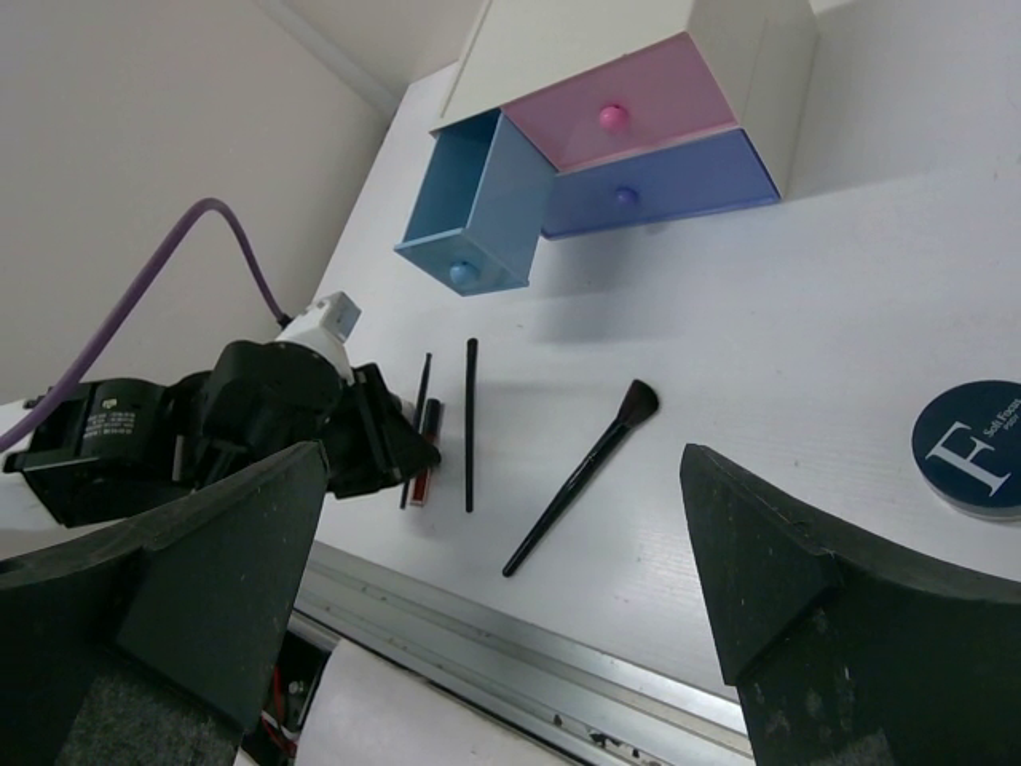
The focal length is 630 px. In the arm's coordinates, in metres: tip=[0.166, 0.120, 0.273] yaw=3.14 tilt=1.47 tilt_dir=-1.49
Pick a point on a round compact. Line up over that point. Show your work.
Round compact: at (973, 449)
Spot straight below the gripper: (840, 628)
Offset right in the image: about 0.086 m
Offset up in the image: about 0.067 m
Image right, in the arm's axes = (cos(yaw), sin(yaw)) = (cos(3.14), sin(3.14)) = (-1.000, 0.002)
Image up, in the arm's axes = (-sin(yaw), cos(yaw)) = (-0.002, -1.000)
Move = offset right * image right + offset up * image up = 0.086 * (-1.000, 0.002) + 0.067 * (-0.002, -1.000) = (-0.086, -0.067) m
Target = tip + move = (0.166, 0.120) + (-0.086, -0.067) = (0.080, 0.053) m
Length of the move = sqrt((-0.086)^2 + (-0.067)^2) = 0.109 m
Lined up to begin with (within 0.02 m)? 0.109 >= 0.02, so no
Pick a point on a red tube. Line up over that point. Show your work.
Red tube: at (421, 490)
Spot straight below the gripper: (840, 628)
Offset right in the image: about -0.319 m
Offset up in the image: about 0.153 m
Image right, in the arm's axes = (cos(yaw), sin(yaw)) = (cos(3.14), sin(3.14)) = (-1.000, 0.002)
Image up, in the arm's axes = (-sin(yaw), cos(yaw)) = (-0.002, -1.000)
Move = offset right * image right + offset up * image up = -0.319 * (-1.000, 0.002) + 0.153 * (-0.002, -1.000) = (0.319, -0.154) m
Target = tip + move = (0.166, 0.120) + (0.319, -0.154) = (0.485, -0.034) m
Length of the move = sqrt(0.319^2 + (-0.154)^2) = 0.354 m
Lined up to begin with (within 0.02 m)? 0.354 >= 0.02, so no
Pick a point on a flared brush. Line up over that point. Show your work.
Flared brush: at (578, 484)
Spot straight below the gripper: (840, 628)
Offset right in the image: about -0.150 m
Offset up in the image: about 0.116 m
Image right, in the arm's axes = (cos(yaw), sin(yaw)) = (cos(3.14), sin(3.14)) = (-1.000, 0.002)
Image up, in the arm's axes = (-sin(yaw), cos(yaw)) = (-0.002, -1.000)
Move = offset right * image right + offset up * image up = -0.150 * (-1.000, 0.002) + 0.116 * (-0.002, -1.000) = (0.150, -0.116) m
Target = tip + move = (0.166, 0.120) + (0.150, -0.116) = (0.316, 0.004) m
Length of the move = sqrt(0.150^2 + (-0.116)^2) = 0.190 m
Lined up to begin with (within 0.02 m)? 0.190 >= 0.02, so no
